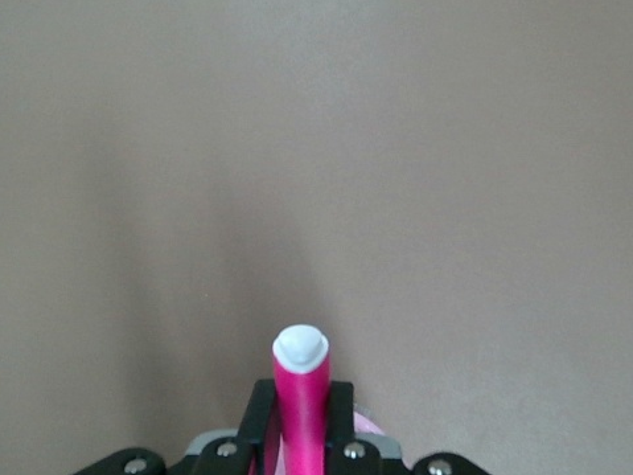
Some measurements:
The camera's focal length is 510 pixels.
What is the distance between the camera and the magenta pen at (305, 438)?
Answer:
approx. 14.7 cm
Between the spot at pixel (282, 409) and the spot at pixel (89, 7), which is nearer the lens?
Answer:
the spot at pixel (282, 409)
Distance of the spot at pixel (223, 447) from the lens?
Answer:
approx. 12.0 cm
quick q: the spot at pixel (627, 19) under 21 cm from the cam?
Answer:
no
